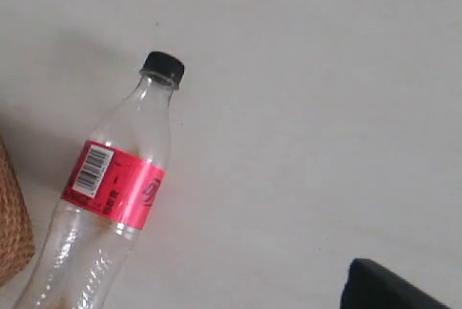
how much further does the gripper need to advance to be level with the bottle at (102, 210)
Write numbers in words.
Answer:
seven inches
Is the gripper pointing at the bottle at (102, 210) tightly enough, meaning within 1 inch?
Answer:
nope
